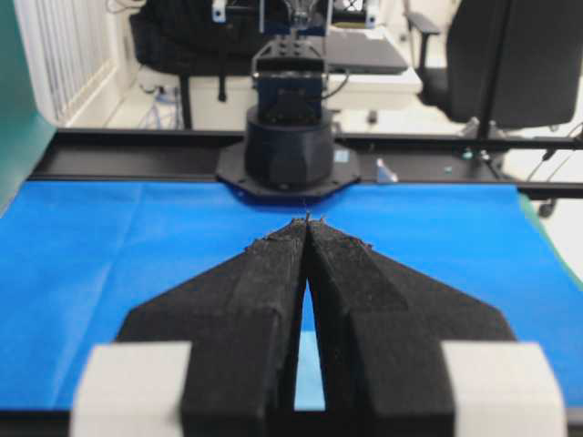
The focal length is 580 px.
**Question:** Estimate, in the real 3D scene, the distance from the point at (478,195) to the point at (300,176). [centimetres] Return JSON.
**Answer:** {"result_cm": 25.6}

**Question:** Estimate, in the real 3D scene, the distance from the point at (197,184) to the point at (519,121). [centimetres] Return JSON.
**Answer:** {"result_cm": 141.0}

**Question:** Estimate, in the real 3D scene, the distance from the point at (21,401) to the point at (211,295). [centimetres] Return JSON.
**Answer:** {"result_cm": 47.7}

